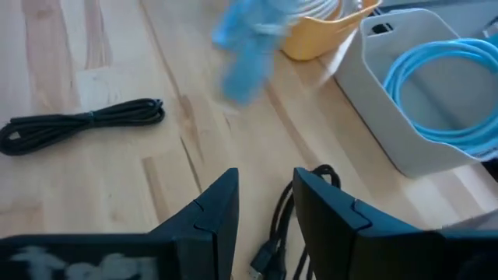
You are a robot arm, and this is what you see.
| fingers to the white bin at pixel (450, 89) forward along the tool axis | 24.8 cm. |
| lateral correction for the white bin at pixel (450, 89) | 26.4 cm to the right. |
